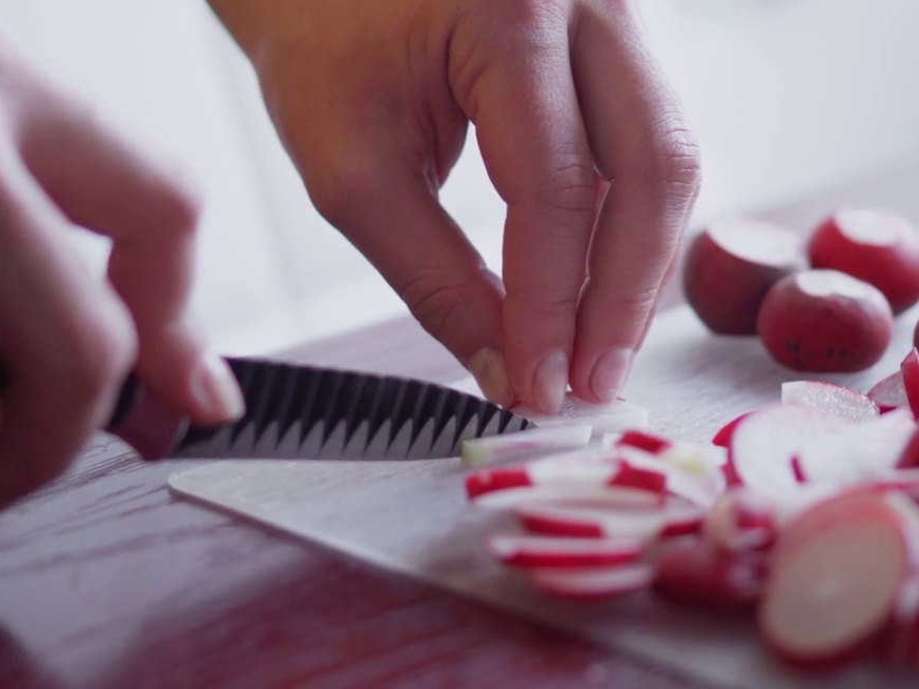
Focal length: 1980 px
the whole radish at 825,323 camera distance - 21 inches
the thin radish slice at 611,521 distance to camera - 17 inches
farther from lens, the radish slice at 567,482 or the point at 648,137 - the point at 648,137
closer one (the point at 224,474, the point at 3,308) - the point at 3,308
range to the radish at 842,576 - 15 inches
